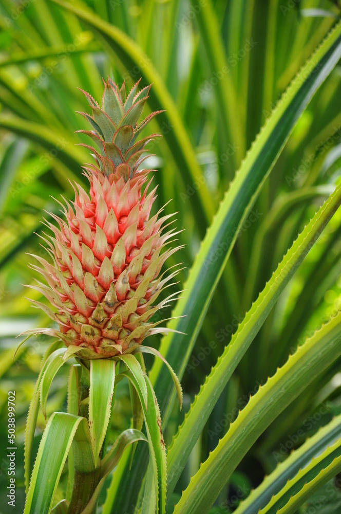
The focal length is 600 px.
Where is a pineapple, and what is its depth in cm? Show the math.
Location: (109, 240)
Endpoints: (96, 358), (123, 84)
Size in the image = sqrt((123 - 96)^2 + (358 - 84)^2) = 275 px
True size ≈ 20.7 cm
Depth = focal length * true size / size in the image = 600 * 20.7 / 275 = 45.2 cm
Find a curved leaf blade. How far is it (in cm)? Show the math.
Location: (100, 400)
Endpoints: (95, 461), (103, 359)
Size in the image = sqrt((103 - 95)^2 + (461 - 359)^2) = 102 px
True size ≈ 7.1 cm
Depth = focal length * true size / size in the image = 600 * 7.1 / 102 = 41.8 cm
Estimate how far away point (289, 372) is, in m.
0.50
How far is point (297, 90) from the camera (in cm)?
65.3
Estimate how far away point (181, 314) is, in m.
0.59
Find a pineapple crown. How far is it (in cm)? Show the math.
Location: (119, 129)
Endpoints: (109, 77), (119, 177)
Size in the image = sqrt((119 - 109)^2 + (177 - 77)^2) = 100 px
True size ≈ 7.7 cm
Depth = focal length * true size / size in the image = 600 * 7.7 / 100 = 46.2 cm
